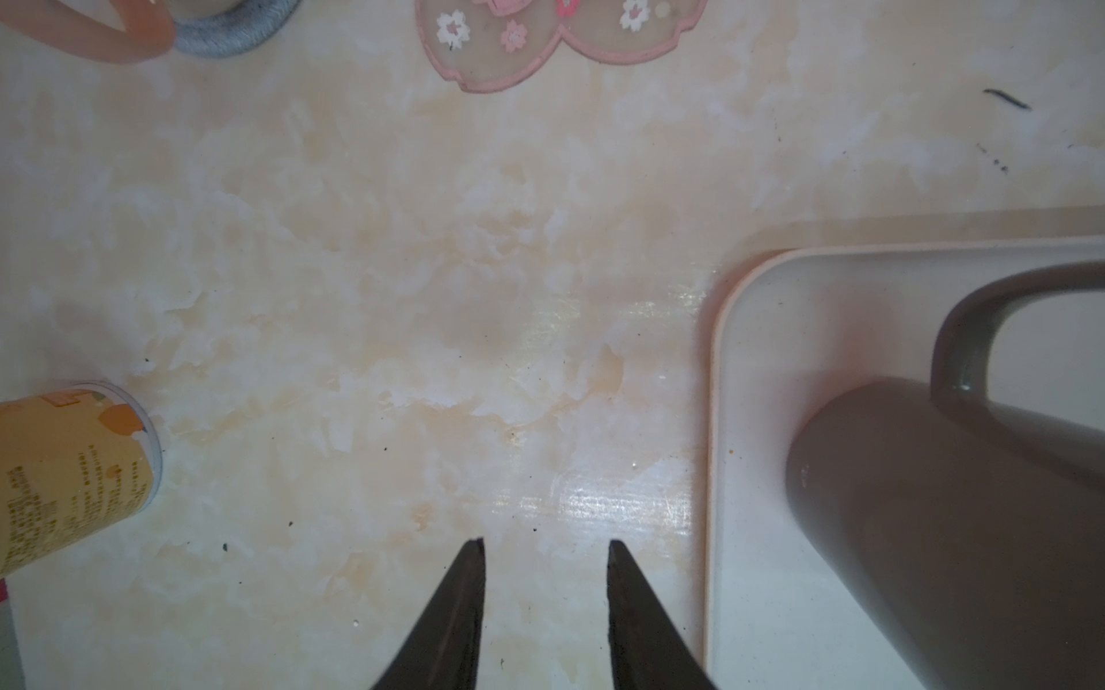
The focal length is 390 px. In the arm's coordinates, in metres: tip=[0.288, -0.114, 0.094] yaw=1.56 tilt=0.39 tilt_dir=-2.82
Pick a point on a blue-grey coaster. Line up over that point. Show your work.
Blue-grey coaster: pixel (228, 34)
Where the gripper would land: (568, 437)
Offset right in the picture ≈ -0.153 m
Offset up in the picture ≈ 0.169 m
Picture right, in the arm's axes = (cos(yaw), sin(yaw)) = (cos(1.56), sin(1.56)) = (0.011, 1.000)
Picture up, in the arm's axes = (-sin(yaw), cos(yaw)) = (-1.000, 0.011)
Move = offset right * picture right + offset up * picture up = -0.153 * (0.011, 1.000) + 0.169 * (-1.000, 0.011) = (-0.171, -0.151) m
New position = tip + move = (0.288, -0.114) + (-0.171, -0.151) = (0.117, -0.265) m
Distance to move = sqrt((-0.171)^2 + (-0.151)^2) = 0.228 m
Lined up before moving (within 0.02 m)? 0.228 >= 0.02, so no
